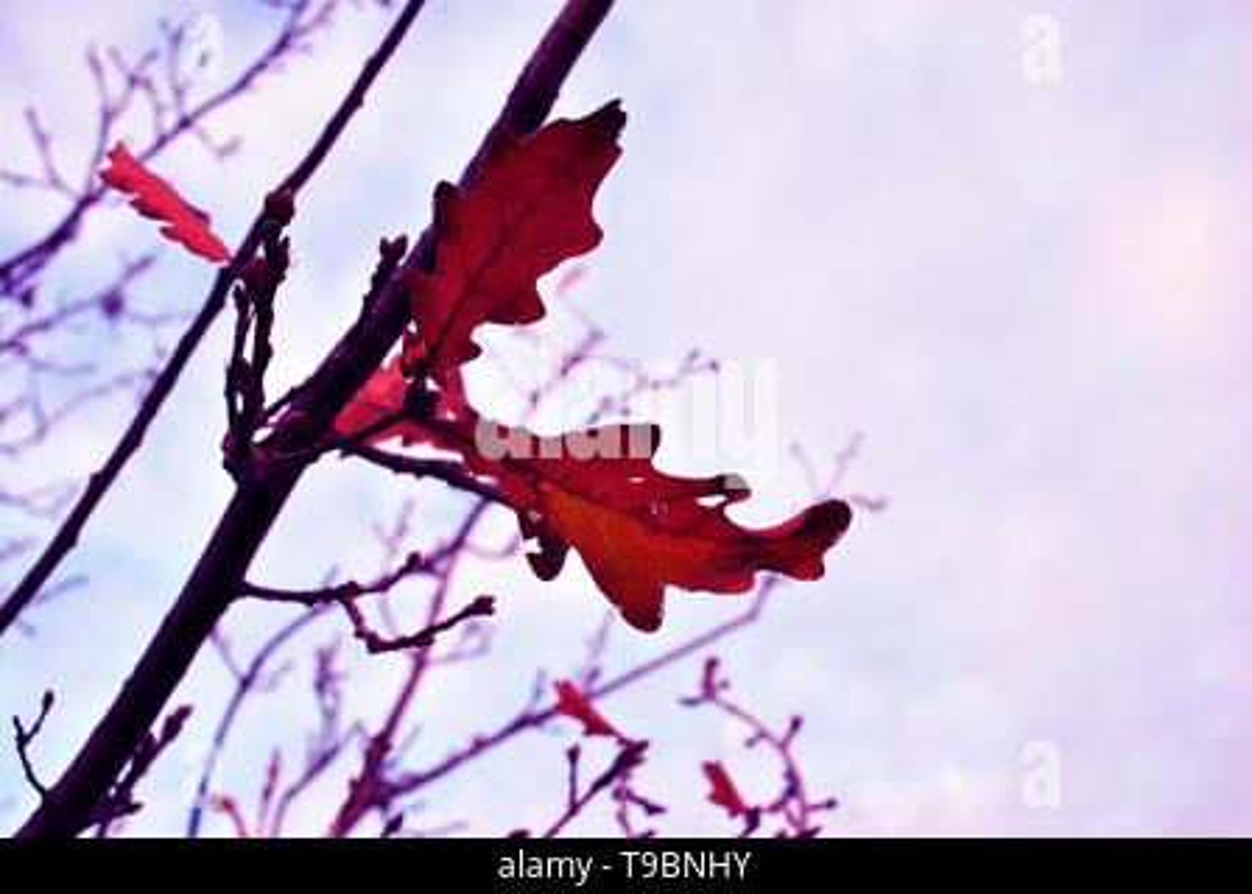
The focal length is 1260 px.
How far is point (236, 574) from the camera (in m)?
0.330
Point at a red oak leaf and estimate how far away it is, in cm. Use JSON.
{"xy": [638, 515], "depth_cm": 29.8}
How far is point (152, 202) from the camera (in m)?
0.310
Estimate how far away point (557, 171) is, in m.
0.255
